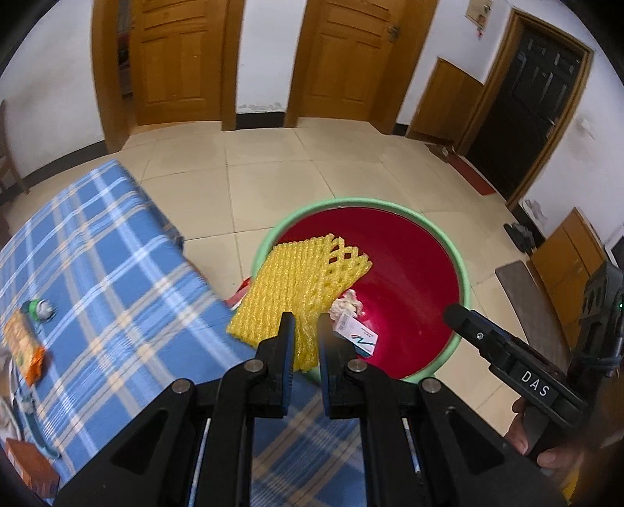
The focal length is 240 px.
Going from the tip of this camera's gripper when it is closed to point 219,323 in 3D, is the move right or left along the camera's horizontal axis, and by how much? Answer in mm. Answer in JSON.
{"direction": "left", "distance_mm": 66}

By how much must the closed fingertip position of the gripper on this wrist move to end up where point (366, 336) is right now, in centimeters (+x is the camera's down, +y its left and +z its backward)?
(10.9, -10.4, -28.3)

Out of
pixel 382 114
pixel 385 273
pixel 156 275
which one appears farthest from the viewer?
pixel 382 114

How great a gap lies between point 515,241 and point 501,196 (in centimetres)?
73.9

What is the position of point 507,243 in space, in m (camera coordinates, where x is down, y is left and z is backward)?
(-0.106, -1.404, -1.272)

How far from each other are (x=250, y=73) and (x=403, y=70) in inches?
46.87

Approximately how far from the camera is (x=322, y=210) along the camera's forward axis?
0.30 m

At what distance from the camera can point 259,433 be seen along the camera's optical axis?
12.4cm

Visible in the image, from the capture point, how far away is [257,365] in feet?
0.25

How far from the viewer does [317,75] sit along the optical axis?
4.766 feet

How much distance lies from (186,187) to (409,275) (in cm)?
109.5

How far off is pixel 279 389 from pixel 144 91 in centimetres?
212.3

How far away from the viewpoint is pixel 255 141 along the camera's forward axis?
4.501ft

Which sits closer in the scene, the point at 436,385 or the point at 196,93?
the point at 436,385

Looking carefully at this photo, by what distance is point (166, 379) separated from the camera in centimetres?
13.2

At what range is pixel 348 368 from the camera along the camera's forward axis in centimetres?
7.5

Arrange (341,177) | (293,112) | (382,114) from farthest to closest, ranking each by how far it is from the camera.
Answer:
(382,114) → (293,112) → (341,177)

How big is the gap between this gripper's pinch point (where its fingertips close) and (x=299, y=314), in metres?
0.007

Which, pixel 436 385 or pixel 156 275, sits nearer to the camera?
pixel 436 385

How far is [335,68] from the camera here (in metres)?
1.43

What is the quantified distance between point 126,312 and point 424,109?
235.6 centimetres

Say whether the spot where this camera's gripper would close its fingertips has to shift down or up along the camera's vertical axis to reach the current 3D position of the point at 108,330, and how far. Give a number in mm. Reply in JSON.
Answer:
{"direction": "down", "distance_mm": 25}

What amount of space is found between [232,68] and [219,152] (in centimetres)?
57.2

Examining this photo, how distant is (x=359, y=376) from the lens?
2.78 inches

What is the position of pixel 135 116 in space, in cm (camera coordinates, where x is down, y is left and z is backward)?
(-117.8, 145.1, -134.0)

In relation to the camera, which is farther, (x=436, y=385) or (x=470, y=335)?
(x=470, y=335)

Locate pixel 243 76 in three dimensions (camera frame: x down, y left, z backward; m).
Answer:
(-1.135, 0.410, -1.141)
